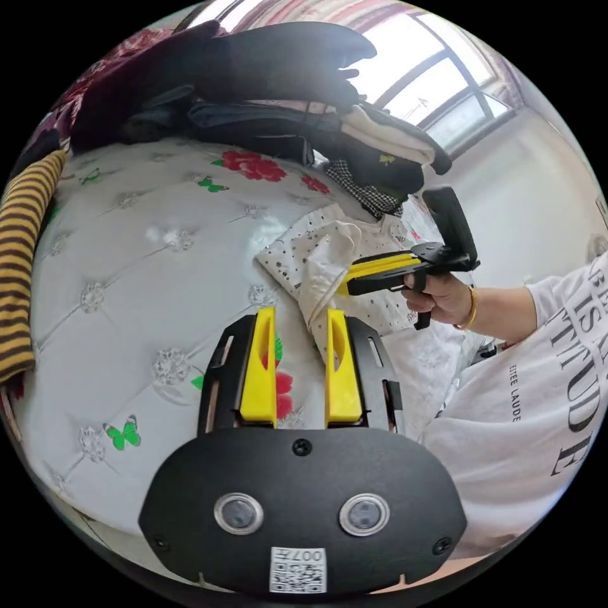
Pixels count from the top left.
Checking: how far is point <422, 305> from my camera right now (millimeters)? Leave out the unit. 200
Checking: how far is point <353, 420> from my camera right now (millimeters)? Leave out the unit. 60
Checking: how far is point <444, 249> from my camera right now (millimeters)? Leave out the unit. 177
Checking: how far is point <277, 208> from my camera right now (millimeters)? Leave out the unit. 270
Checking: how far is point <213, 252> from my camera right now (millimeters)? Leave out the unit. 185
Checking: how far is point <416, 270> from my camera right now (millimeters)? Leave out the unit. 163
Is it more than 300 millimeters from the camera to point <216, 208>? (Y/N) N
